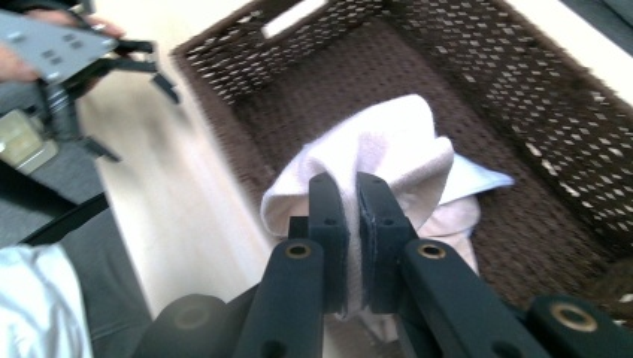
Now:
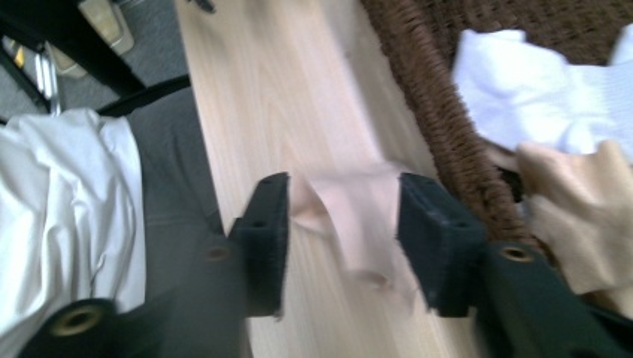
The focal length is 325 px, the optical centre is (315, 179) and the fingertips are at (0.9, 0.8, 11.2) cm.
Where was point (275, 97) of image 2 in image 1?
[183, 213]
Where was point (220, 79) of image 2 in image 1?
[137, 204]
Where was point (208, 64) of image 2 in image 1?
[125, 194]
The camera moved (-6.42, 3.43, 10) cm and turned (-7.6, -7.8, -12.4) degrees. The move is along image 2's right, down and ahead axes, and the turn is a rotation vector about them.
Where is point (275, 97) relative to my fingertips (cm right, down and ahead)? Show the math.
In image 1: (183, 213)
Lens distortion: small
Corrected for the turn = (183, 213) rotated by (7.6, 7.8, 12.4) degrees = (232, 146)
Parallax in y = 146 − 97 = 49 px
Pixels from centre = 146 − 179 = -33 px
Depth = (focal length × move down − pixels from centre × move ahead) / parallax = (325 × 3.43 − (-33) × 10) / 49 = (1114.75 − (-330)) / 49 = 1444.75 / 49 = 29.5 cm
Right of the camera = (x − centre x) × depth / focal length = (275 − 315) × 29.5 / 325 = -3.6 cm
Down from the camera = (y − centre y) × depth / focal length = (97 − 179) × 29.5 / 325 = -7.4 cm
Offset = (right, down, depth) − fingertips = (-3.6, -7.4, 29.5) − (0.9, 0.8, 11.2) = (-4.5, -8.2, 18.3) cm
Between the fingers? no
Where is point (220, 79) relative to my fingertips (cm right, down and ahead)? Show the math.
In image 1: (137, 204)
Lens distortion: small
Corrected for the turn = (137, 204) rotated by (7.6, 7.8, 12.4) degrees = (193, 129)
Parallax in y = 129 − 79 = 50 px
Pixels from centre = 129 − 179 = -50 px
Depth = (focal length × move down − pixels from centre × move ahead) / parallax = (325 × 3.43 − (-50) × 10) / 50 = (1114.75 − (-500)) / 50 = 1614.75 / 50 = 32.3 cm
Right of the camera = (x − centre x) × depth / focal length = (220 − 315) × 32.3 / 325 = -9.4 cm
Down from the camera = (y − centre y) × depth / focal length = (79 − 179) × 32.3 / 325 = -9.9 cm
Offset = (right, down, depth) − fingertips = (-9.4, -9.9, 32.3) − (0.9, 0.8, 11.2) = (-10.3, -10.7, 21.1) cm
Between the fingers? no
